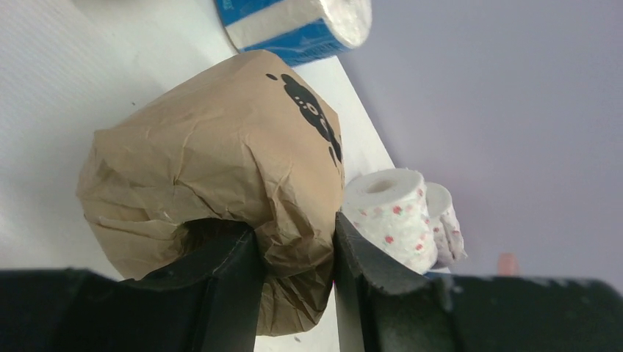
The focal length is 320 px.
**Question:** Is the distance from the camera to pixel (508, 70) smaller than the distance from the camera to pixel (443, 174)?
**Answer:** yes

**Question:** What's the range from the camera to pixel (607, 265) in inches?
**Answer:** 25.5 in

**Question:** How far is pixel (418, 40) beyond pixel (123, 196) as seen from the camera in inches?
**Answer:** 11.8 in

